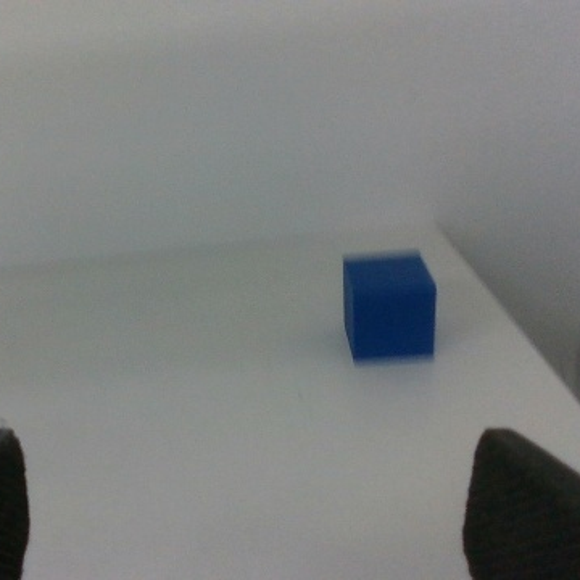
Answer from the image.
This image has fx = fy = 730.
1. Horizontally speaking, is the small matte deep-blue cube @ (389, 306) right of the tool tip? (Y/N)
Y
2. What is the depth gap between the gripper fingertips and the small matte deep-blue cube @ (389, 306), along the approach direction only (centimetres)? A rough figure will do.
31
